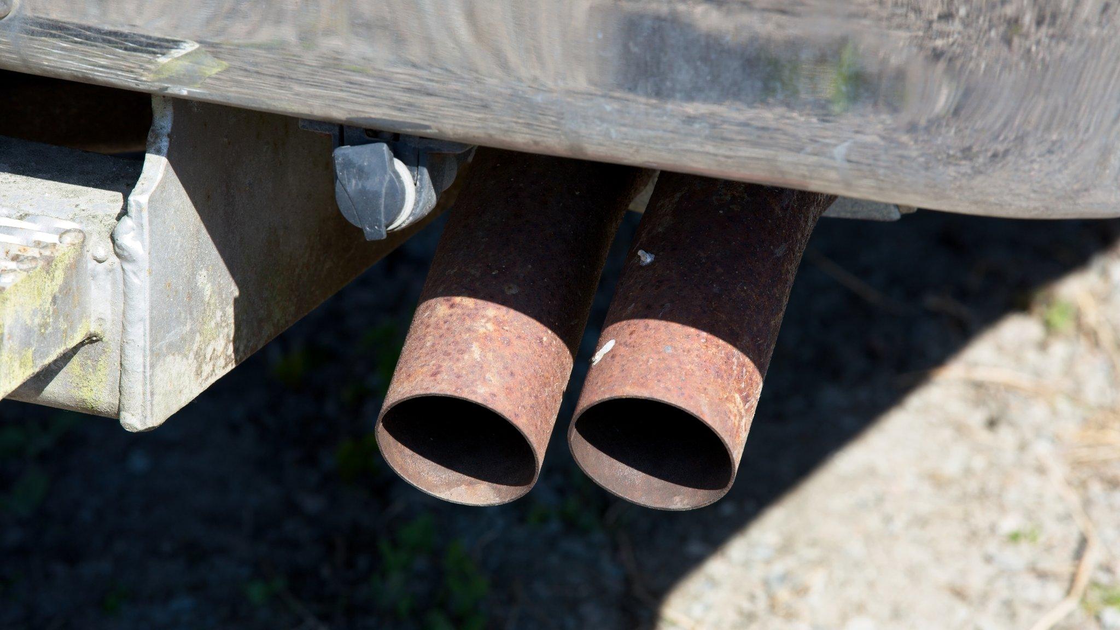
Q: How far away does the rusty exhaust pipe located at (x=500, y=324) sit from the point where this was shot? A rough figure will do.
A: ~25 inches.
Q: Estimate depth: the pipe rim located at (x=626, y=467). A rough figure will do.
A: ~26 inches.
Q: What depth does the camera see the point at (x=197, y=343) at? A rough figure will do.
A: ~27 inches.
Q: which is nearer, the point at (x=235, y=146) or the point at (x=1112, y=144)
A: The point at (x=1112, y=144).
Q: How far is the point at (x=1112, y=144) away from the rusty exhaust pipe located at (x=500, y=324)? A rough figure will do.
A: ~10 inches.
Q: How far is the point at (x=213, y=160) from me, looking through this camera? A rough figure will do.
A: ~27 inches.
